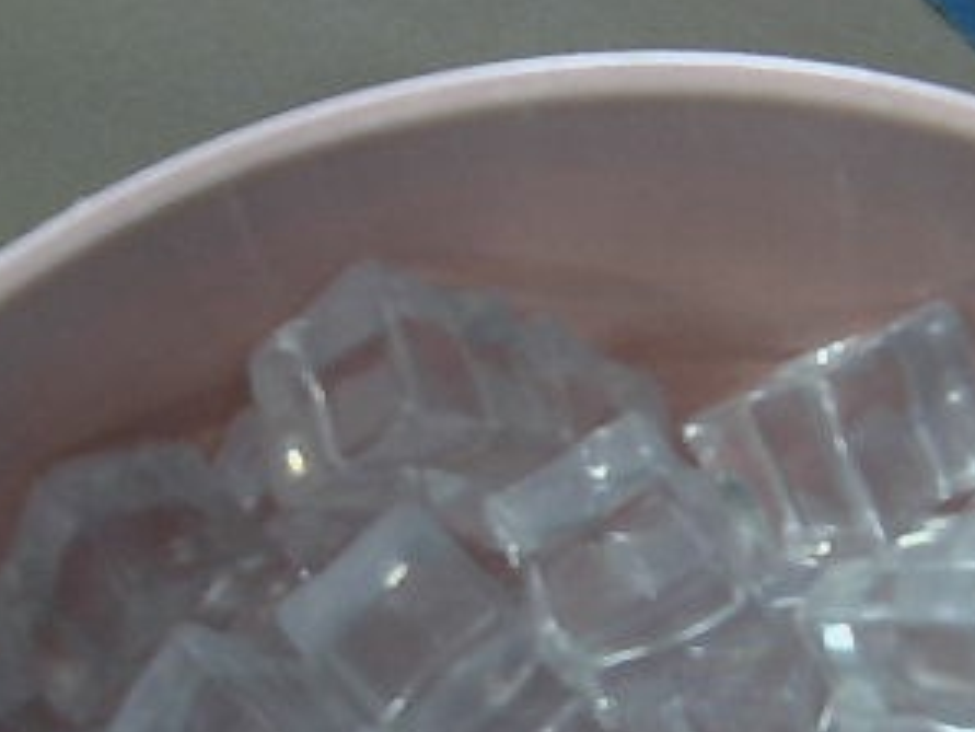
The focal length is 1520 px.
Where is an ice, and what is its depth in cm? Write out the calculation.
Location: (868, 431)
Edge pixels: (811, 355), (901, 534)
Span in pixels = √((901 − 811)² + (534 − 355)²) = 200 px
Real span ≈ 2.1 cm
Distance from the camera = focal length × real span ÷ span in pixels = 1520 × 2.1 ÷ 200 = 16.0 cm
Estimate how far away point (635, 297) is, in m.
0.17
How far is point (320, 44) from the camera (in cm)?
21.9
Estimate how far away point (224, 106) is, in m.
0.22
